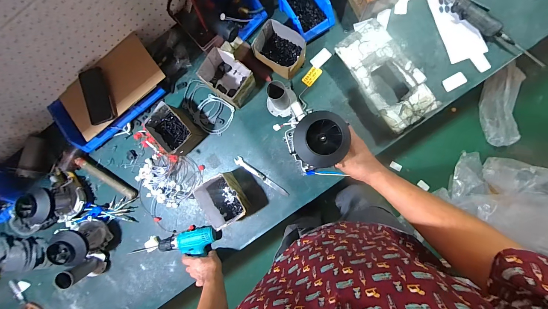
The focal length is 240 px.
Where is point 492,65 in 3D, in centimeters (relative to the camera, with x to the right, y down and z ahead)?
(67.2, -27.4, 72.9)

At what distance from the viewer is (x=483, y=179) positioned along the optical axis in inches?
52.85

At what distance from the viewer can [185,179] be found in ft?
2.606

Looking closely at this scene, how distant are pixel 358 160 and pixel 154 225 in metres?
0.693

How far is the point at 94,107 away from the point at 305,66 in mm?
694

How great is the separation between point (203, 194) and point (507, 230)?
1.491 meters

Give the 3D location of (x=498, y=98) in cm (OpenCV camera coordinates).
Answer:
(123.1, -30.6, 129.9)

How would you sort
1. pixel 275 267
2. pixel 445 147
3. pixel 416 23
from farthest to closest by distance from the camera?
pixel 445 147, pixel 416 23, pixel 275 267

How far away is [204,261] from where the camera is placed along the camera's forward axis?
682 mm

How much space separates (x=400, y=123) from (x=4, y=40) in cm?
101.6

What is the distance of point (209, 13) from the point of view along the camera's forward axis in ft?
2.438

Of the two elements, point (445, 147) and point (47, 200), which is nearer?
point (47, 200)

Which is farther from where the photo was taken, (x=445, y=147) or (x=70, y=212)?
(x=445, y=147)

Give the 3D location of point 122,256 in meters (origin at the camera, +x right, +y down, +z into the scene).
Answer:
(-0.510, 0.342, 0.798)

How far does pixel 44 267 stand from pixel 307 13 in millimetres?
1201

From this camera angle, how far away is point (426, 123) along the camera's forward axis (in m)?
1.391

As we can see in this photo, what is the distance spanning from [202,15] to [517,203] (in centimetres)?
169.0

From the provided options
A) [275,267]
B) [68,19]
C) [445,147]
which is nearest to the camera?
[275,267]

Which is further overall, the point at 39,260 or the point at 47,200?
the point at 39,260

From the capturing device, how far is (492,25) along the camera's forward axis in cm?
68.0

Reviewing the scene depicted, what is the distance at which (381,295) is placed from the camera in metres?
0.242

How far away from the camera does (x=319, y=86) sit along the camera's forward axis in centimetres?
77.2

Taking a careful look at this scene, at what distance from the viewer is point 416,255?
0.413 m
